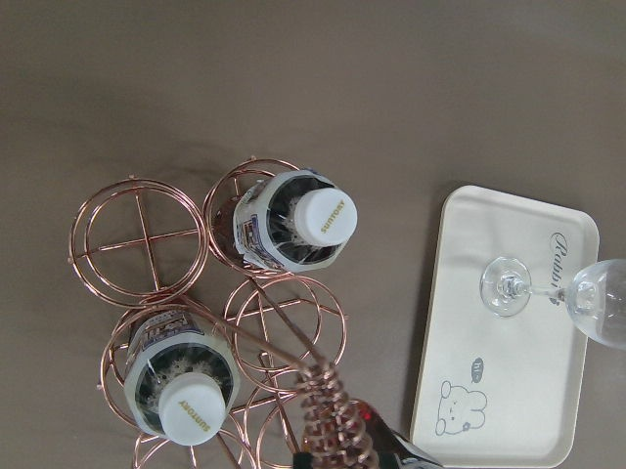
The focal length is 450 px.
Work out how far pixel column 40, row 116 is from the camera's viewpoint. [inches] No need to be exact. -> ~15 inches.
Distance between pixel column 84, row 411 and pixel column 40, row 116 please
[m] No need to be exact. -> ~0.26 meters.
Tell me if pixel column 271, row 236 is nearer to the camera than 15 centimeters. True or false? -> False.
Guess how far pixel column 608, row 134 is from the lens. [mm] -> ~577 millimeters.
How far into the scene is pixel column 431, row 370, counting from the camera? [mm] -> ~498 millimeters.
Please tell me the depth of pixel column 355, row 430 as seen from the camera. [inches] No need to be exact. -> ~7 inches.
